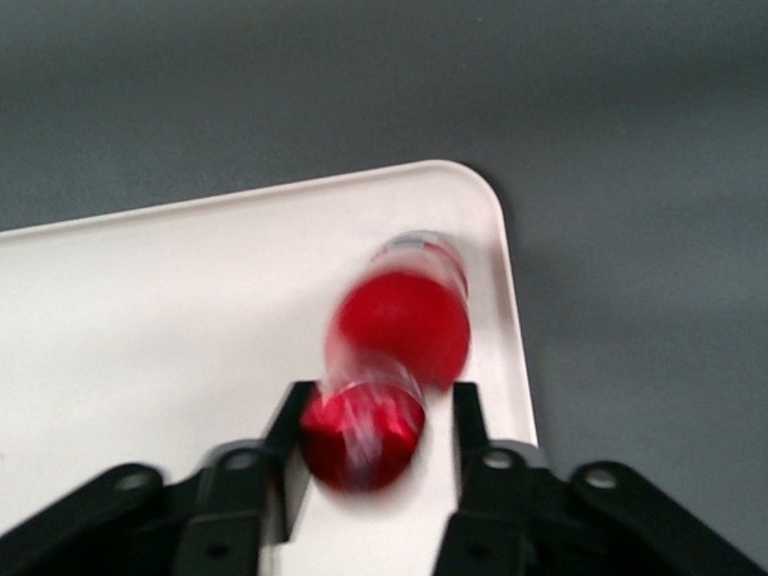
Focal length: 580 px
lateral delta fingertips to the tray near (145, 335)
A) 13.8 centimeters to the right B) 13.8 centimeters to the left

B) 13.8 centimeters to the left

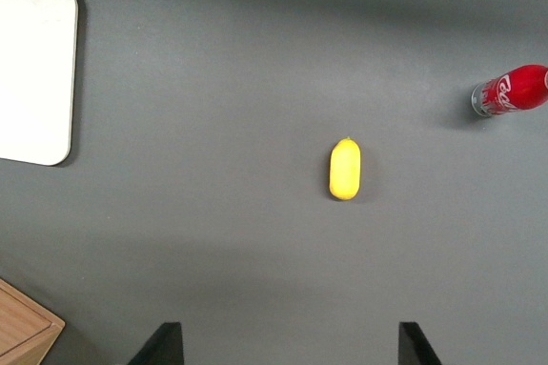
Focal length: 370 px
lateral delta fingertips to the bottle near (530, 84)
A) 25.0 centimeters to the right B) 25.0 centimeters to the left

A) 25.0 centimeters to the right

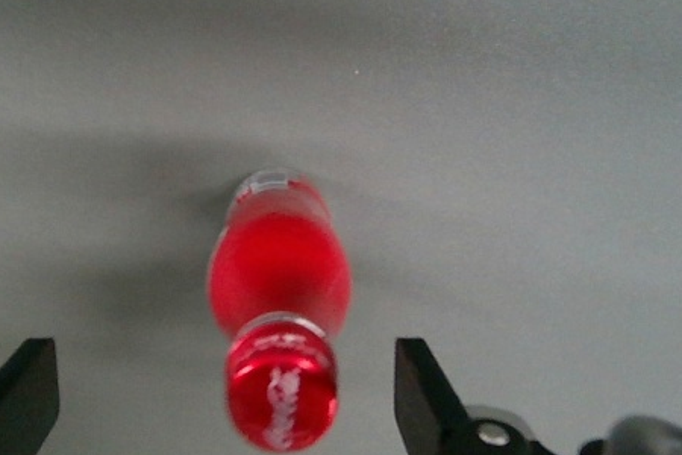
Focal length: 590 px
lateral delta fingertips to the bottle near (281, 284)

1.7 centimeters to the right

